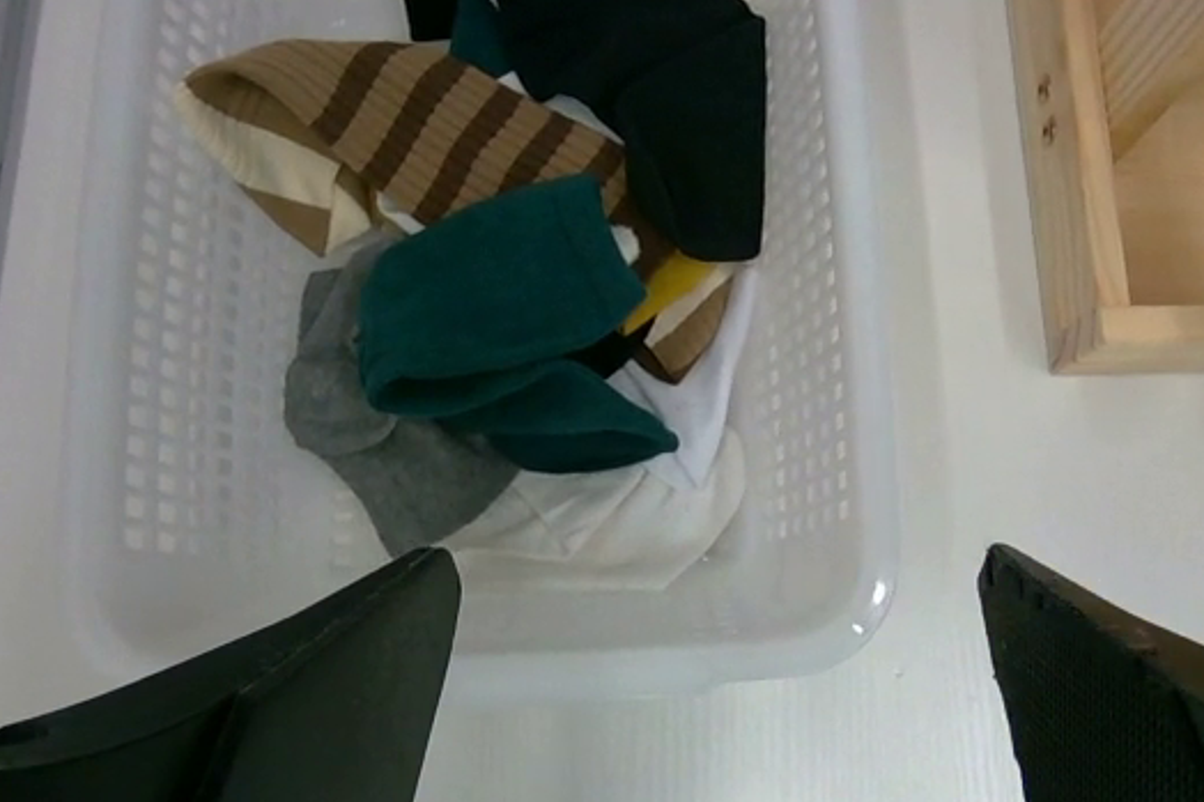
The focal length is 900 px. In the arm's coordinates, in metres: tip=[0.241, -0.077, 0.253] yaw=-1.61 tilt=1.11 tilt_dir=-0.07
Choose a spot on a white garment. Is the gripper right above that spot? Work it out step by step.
White garment: pixel (603, 531)
Going straight down, the gripper lands at: (685, 622)
Gap right in the picture ≈ -0.033 m
Gap up in the picture ≈ 0.039 m
Picture right, in the arm's axes = (cos(yaw), sin(yaw)) = (cos(-1.61), sin(-1.61)) = (-0.039, -0.999)
Picture up, in the arm's axes = (-sin(yaw), cos(yaw)) = (0.999, -0.039)
Move = gap right × picture right + gap up × picture up = -0.033 × (-0.039, -0.999) + 0.039 × (0.999, -0.039) = (0.040, 0.031) m
Goal = tip + move = (0.241, -0.077) + (0.040, 0.031) = (0.281, -0.046) m
Length of the move = √(0.040² + 0.031²) = 0.051 m
Lined up (within 0.02 m)? 0.051 ≥ 0.02, so no
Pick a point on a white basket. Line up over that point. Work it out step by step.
White basket: pixel (210, 527)
Going straight down, the gripper lands at: (685, 622)
Gap right in the picture ≈ -0.173 m
Gap up in the picture ≈ 0.033 m
Picture right, in the arm's axes = (cos(yaw), sin(yaw)) = (cos(-1.61), sin(-1.61)) = (-0.039, -0.999)
Picture up, in the arm's axes = (-sin(yaw), cos(yaw)) = (0.999, -0.039)
Move = gap right × picture right + gap up × picture up = -0.173 × (-0.039, -0.999) + 0.033 × (0.999, -0.039) = (0.040, 0.172) m
Goal = tip + move = (0.241, -0.077) + (0.040, 0.172) = (0.281, 0.095) m
Length of the move = √(0.040² + 0.172²) = 0.177 m
Already lined up (within 0.02 m)? 0.177 ≥ 0.02, so no
